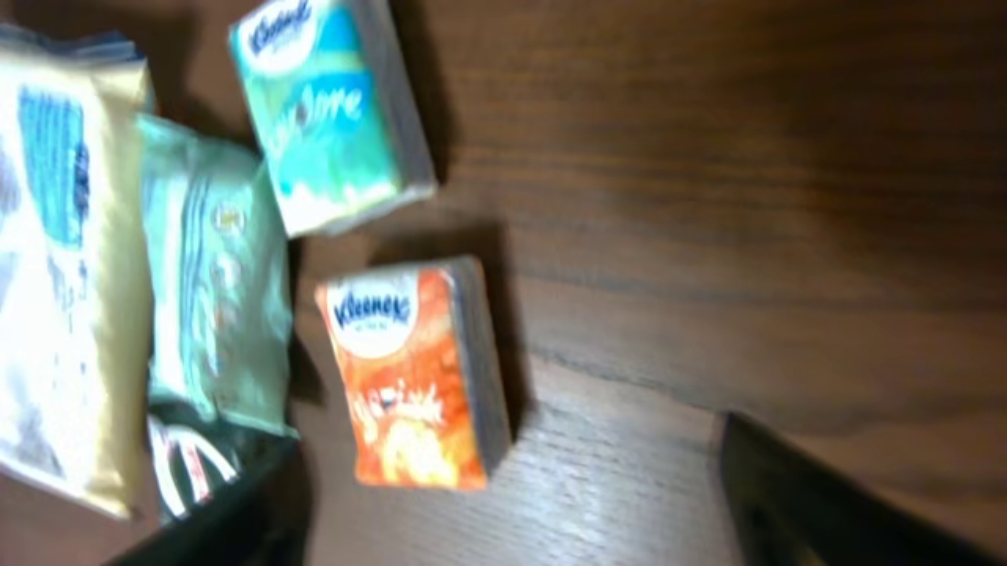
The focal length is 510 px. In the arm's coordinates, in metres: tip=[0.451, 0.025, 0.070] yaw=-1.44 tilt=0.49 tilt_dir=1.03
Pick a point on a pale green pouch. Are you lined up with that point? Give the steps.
Pale green pouch: pixel (211, 214)
Spot straight below the gripper: (592, 357)
Gap right in the picture ≈ -0.130 m
Gap up in the picture ≈ 0.045 m
Picture right, in the arm's axes = (cos(yaw), sin(yaw)) = (cos(-1.44), sin(-1.44)) = (0.130, -0.991)
Picture up, in the arm's axes = (-sin(yaw), cos(yaw)) = (0.991, 0.130)
Move = gap right * picture right + gap up * picture up = -0.130 * (0.130, -0.991) + 0.045 * (0.991, 0.130) = (0.028, 0.135) m
Goal = tip + move = (0.451, 0.025) + (0.028, 0.135) = (0.479, 0.160) m
Distance to move = sqrt(0.028^2 + 0.135^2) = 0.138 m
Lined up (within 0.02 m)? 0.138 >= 0.02, so no
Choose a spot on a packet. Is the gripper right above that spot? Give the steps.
Packet: pixel (403, 312)
Spot straight below the gripper: (592, 357)
Gap right in the picture ≈ -0.052 m
Gap up in the picture ≈ 0.016 m
Picture right, in the arm's axes = (cos(yaw), sin(yaw)) = (cos(-1.44), sin(-1.44)) = (0.130, -0.991)
Picture up, in the arm's axes = (-sin(yaw), cos(yaw)) = (0.991, 0.130)
Move = gap right * picture right + gap up * picture up = -0.052 * (0.130, -0.991) + 0.016 * (0.991, 0.130) = (0.009, 0.054) m
Goal = tip + move = (0.451, 0.025) + (0.009, 0.054) = (0.460, 0.079) m
Distance to move = sqrt(0.009^2 + 0.054^2) = 0.055 m
Lined up (within 0.02 m)? 0.055 >= 0.02, so no
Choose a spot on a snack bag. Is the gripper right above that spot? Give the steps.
Snack bag: pixel (74, 269)
Spot straight below the gripper: (592, 357)
Gap right in the picture ≈ -0.212 m
Gap up in the picture ≈ 0.022 m
Picture right, in the arm's axes = (cos(yaw), sin(yaw)) = (cos(-1.44), sin(-1.44)) = (0.130, -0.991)
Picture up, in the arm's axes = (-sin(yaw), cos(yaw)) = (0.991, 0.130)
Move = gap right * picture right + gap up * picture up = -0.212 * (0.130, -0.991) + 0.022 * (0.991, 0.130) = (-0.006, 0.213) m
Goal = tip + move = (0.451, 0.025) + (-0.006, 0.213) = (0.445, 0.238) m
Distance to move = sqrt((-0.006)^2 + 0.213^2) = 0.213 m
Lined up (within 0.02 m)? 0.213 >= 0.02, so no
